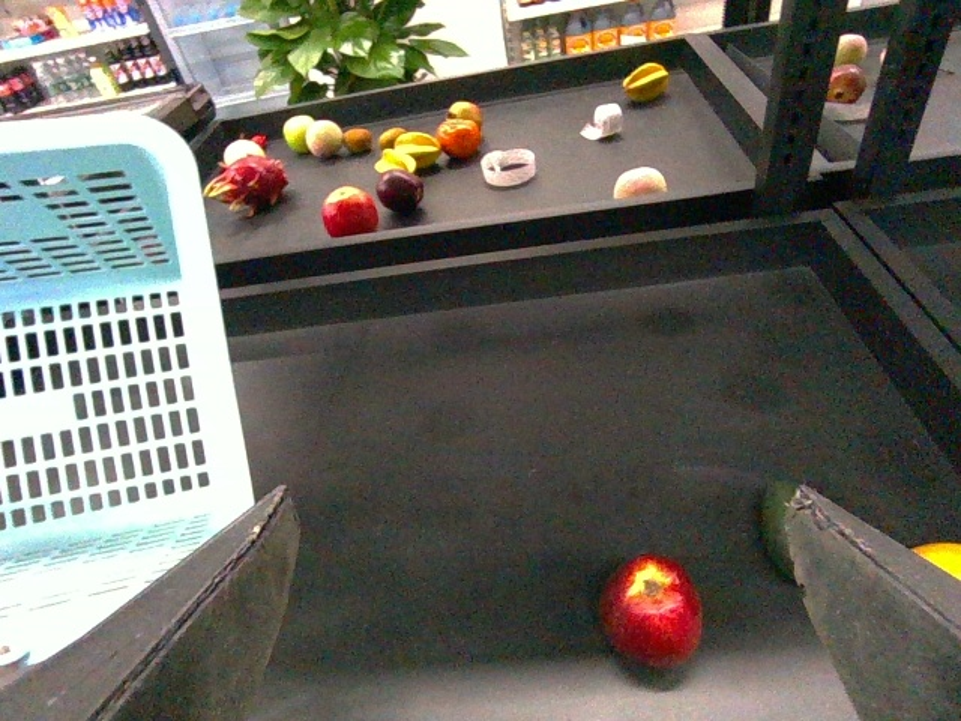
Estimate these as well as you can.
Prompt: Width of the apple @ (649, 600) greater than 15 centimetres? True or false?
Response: false

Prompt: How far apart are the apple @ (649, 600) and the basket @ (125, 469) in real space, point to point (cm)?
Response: 42.1 centimetres

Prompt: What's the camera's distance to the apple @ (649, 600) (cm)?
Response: 43.1 centimetres

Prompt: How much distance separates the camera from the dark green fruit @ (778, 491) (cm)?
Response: 52.7 centimetres

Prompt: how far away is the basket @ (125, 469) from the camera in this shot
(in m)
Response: 0.479 metres

